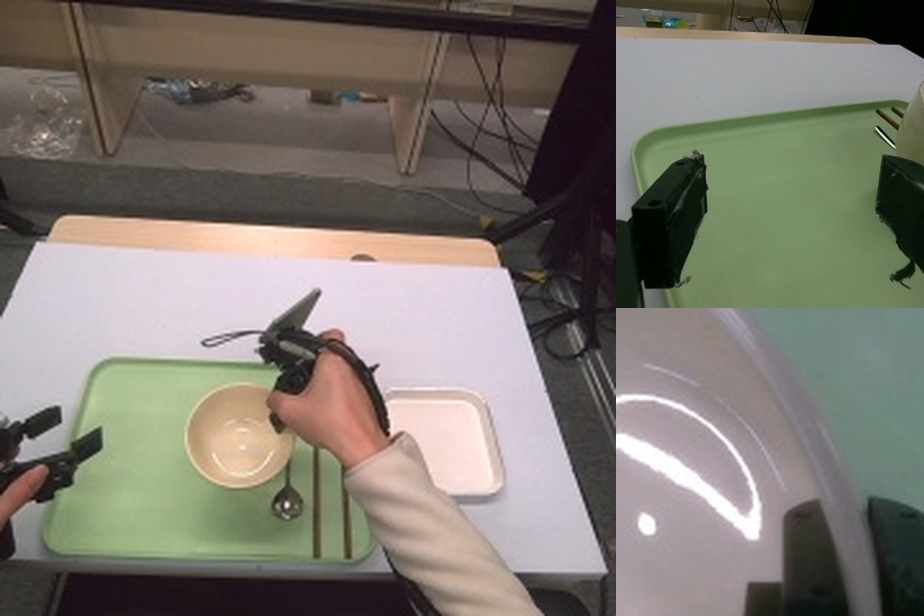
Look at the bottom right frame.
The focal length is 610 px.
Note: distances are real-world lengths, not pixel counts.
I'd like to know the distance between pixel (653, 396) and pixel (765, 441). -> Around 3.2 centimeters
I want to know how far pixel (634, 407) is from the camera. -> Around 15.8 centimeters
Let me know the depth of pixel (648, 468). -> Around 16.3 centimeters
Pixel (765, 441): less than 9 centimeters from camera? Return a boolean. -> False
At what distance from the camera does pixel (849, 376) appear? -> Around 16.1 centimeters
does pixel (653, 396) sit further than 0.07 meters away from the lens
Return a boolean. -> True
